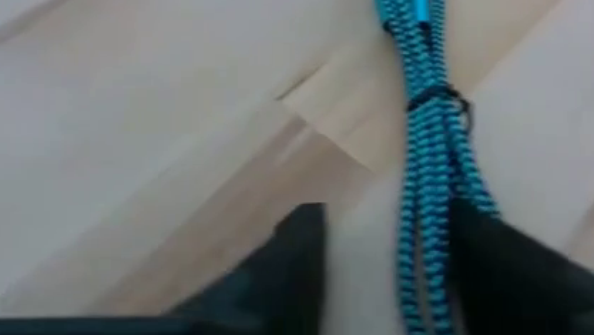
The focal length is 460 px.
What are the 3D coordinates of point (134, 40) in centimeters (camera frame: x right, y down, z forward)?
(-4.0, -3.2, 11.9)

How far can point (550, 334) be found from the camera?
0.06 metres

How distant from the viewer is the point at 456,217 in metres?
0.08

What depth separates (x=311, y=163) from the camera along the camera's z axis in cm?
9.3

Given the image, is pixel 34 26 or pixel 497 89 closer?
pixel 497 89

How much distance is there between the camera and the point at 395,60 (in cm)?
10.2

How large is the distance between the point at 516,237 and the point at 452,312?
0.02 meters

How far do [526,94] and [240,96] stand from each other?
0.06 meters

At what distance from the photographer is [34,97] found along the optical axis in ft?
0.38

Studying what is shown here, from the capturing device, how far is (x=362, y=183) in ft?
0.29

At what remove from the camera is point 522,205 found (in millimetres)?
82

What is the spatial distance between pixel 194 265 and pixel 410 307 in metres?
0.04

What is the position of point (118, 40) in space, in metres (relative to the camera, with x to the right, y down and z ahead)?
(-0.045, -0.032, 0.121)

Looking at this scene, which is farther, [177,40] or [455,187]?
[177,40]

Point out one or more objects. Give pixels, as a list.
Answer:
- teal cable (423, 156)

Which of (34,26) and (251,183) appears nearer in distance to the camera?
(251,183)

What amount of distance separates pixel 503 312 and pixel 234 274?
43mm

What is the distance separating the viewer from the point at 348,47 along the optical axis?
106 mm
